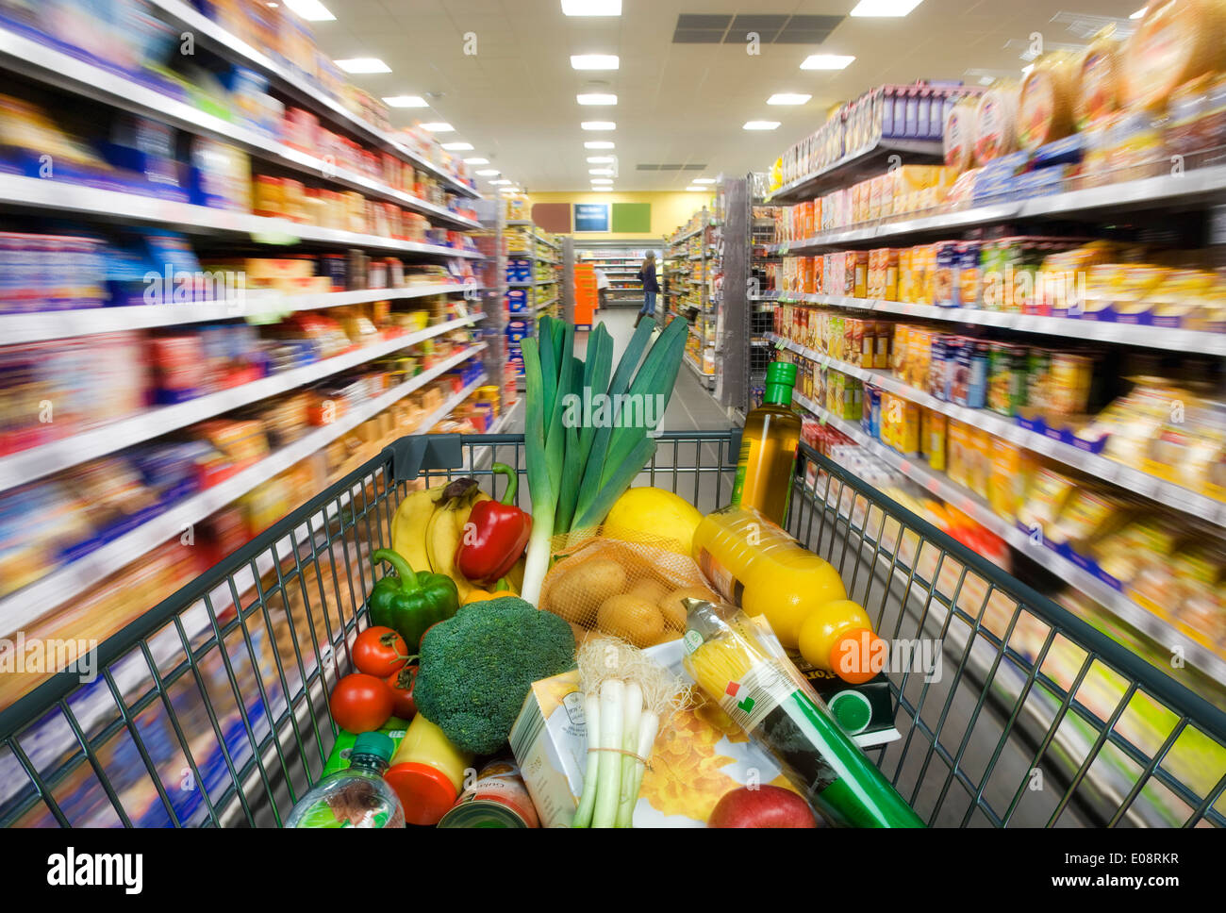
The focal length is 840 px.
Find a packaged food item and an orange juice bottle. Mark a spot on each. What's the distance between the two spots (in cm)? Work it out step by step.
Packaged food item: pixel (787, 719), depth ≈ 65.8 cm
Orange juice bottle: pixel (764, 570), depth ≈ 87.0 cm
Difference across the image ≈ 8.9 cm
Depth difference = 87.0 - 65.8 = 21.2 cm
Distance = √(difference across the image² + depth difference²) = √(8.9² + 21.2²) = 23.0 cm
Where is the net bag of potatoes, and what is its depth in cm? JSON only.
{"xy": [621, 586], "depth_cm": 92.3}
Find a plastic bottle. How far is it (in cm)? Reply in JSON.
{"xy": [769, 447], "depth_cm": 105.7}
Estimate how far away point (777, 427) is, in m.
1.049
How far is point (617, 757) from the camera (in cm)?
62.4
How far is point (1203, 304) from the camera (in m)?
1.213
